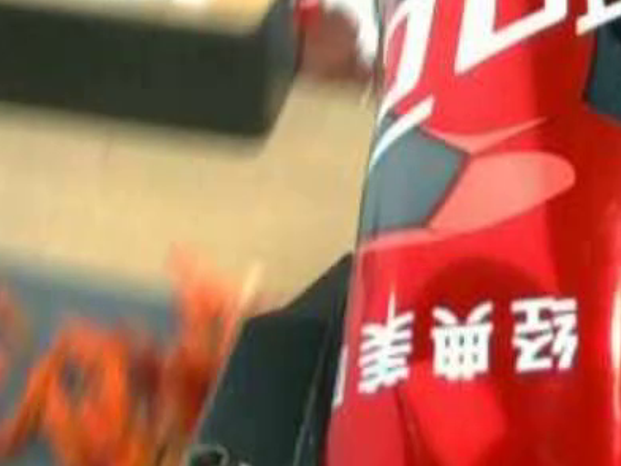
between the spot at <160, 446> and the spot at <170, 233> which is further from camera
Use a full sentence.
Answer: Looking at the spot at <160, 446> and the spot at <170, 233>, the one further back is the spot at <170, 233>.
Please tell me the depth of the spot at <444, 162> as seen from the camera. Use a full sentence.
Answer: The spot at <444, 162> sits 9.2 cm from the camera.
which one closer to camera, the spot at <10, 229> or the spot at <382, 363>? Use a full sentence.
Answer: Out of the spot at <10, 229> and the spot at <382, 363>, closest to the camera is the spot at <382, 363>.
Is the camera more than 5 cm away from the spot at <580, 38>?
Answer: Yes
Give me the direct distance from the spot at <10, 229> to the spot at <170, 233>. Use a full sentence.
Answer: A straight line from the spot at <10, 229> to the spot at <170, 233> would be 10.2 cm long.
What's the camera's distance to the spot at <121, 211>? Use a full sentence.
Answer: From where the picture was taken, the spot at <121, 211> is about 56.8 cm away.
